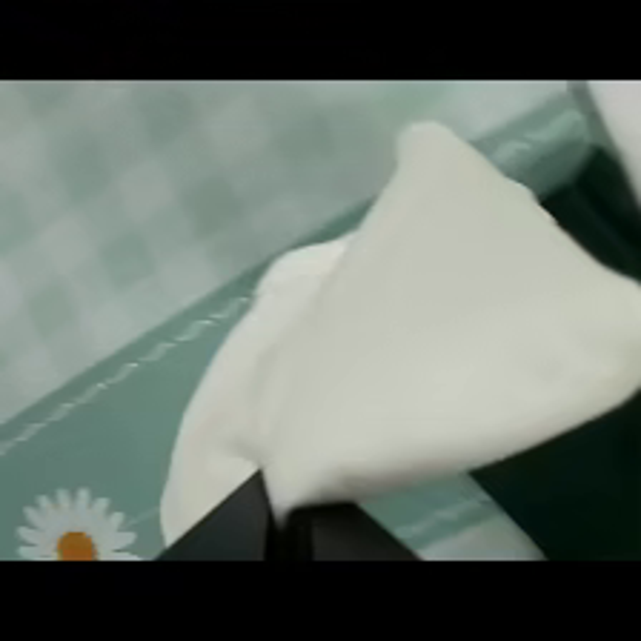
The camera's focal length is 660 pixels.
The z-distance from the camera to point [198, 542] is 5.4 in.
